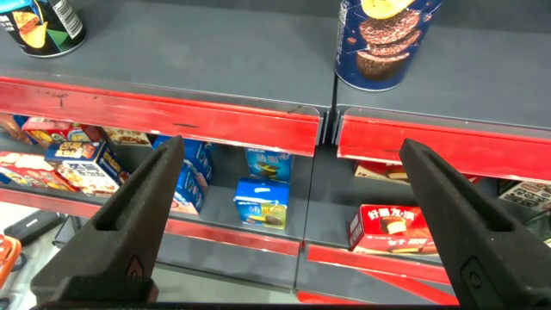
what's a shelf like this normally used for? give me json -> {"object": "shelf", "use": "storing and displaying products"}
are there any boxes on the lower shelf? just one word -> yes
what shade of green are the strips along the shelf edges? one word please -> red
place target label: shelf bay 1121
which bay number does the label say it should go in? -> it should go in bay 1121.
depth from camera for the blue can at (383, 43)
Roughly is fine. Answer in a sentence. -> Seen from the camera, the blue can at (383, 43) lies at a depth of 8 inches.
